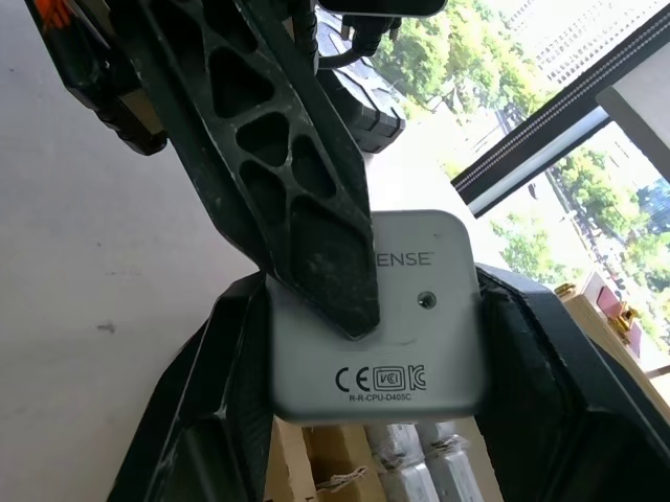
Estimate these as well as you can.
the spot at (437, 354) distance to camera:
3 inches
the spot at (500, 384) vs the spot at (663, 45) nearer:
the spot at (500, 384)
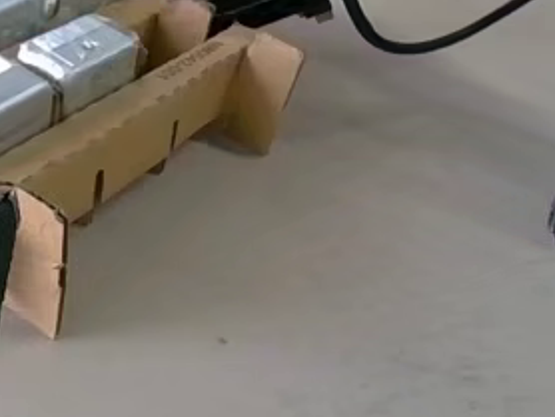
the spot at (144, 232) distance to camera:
11 inches
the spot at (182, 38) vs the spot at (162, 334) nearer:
the spot at (162, 334)
